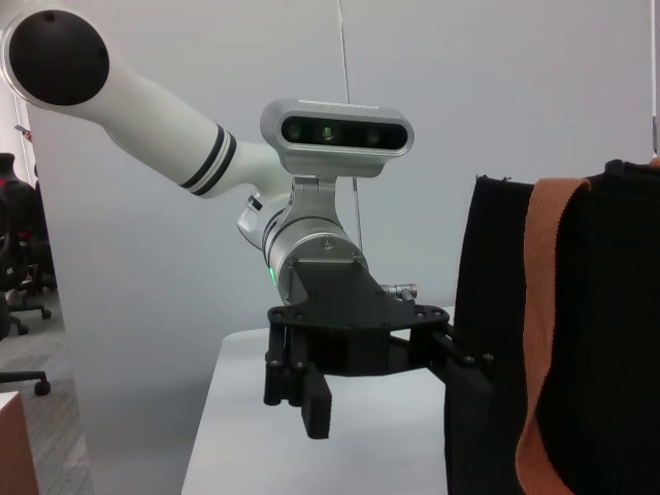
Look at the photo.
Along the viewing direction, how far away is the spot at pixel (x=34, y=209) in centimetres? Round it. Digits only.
324
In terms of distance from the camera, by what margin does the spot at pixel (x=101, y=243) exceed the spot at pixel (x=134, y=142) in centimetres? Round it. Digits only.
33
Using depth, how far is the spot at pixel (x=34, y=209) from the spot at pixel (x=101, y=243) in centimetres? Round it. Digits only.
276
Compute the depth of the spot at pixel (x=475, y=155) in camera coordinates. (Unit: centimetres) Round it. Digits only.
82
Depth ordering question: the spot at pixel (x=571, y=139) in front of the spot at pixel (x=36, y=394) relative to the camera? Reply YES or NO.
YES
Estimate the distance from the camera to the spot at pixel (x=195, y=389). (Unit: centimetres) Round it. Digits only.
84
